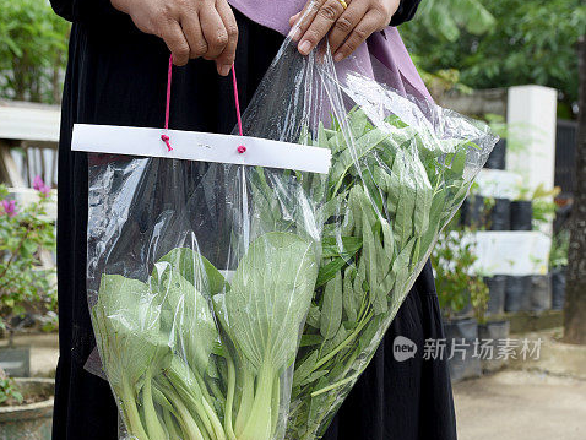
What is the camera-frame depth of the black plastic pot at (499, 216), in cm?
673.4
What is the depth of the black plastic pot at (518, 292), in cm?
686.7
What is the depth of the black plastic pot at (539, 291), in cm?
704.7
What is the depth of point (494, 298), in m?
6.48
